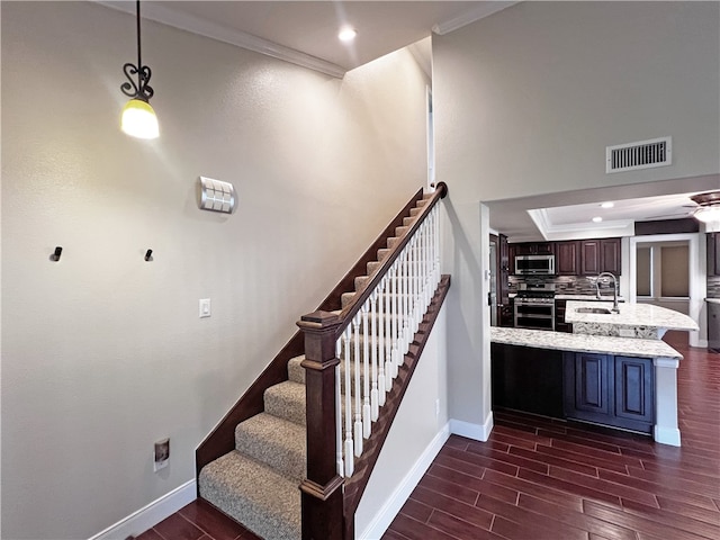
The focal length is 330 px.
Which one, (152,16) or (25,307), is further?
(152,16)

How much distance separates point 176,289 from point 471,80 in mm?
2844

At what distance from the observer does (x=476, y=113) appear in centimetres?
281

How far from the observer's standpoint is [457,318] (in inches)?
115

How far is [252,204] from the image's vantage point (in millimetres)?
2512

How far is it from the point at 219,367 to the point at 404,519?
1.51 m

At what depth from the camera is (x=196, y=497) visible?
2.15 m

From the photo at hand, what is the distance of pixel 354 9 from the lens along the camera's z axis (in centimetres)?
233

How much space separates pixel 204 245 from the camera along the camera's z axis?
220 centimetres

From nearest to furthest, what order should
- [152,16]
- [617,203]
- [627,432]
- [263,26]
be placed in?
[152,16]
[263,26]
[627,432]
[617,203]

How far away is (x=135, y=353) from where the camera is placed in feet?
6.15

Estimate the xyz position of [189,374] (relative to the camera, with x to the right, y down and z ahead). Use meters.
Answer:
(-1.10, 0.67, 2.11)

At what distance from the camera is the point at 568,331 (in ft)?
19.7

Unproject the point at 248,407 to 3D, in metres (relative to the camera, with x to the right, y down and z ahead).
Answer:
(-0.83, 1.02, 2.43)

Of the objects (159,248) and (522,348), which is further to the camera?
(522,348)

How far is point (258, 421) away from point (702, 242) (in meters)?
7.67

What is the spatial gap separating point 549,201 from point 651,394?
1.85 meters

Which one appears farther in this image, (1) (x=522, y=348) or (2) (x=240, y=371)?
(1) (x=522, y=348)

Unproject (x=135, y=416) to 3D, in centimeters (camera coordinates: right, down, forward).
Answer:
(-128, 84, 187)

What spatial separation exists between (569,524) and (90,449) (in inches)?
104

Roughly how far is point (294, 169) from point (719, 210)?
16.5 ft

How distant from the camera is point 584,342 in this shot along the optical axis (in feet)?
10.3

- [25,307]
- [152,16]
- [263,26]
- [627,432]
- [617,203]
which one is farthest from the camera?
[617,203]
